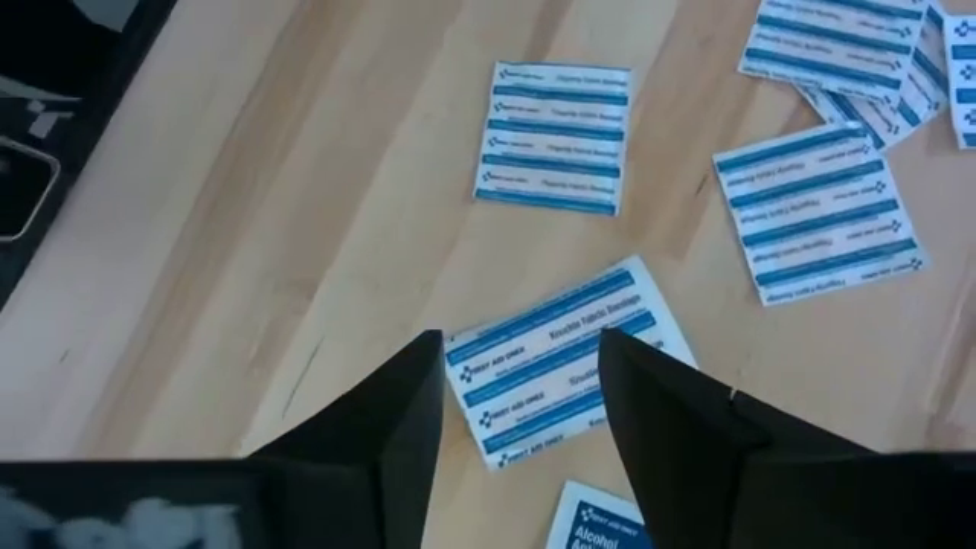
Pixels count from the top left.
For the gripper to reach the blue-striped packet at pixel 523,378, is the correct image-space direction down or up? down
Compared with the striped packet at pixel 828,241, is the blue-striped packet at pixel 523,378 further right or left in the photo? left
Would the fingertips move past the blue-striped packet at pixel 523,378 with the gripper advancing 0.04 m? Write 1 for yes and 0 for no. 0
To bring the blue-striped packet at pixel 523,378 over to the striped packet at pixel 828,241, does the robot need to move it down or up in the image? up
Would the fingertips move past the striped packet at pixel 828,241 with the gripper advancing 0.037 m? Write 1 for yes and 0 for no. 0
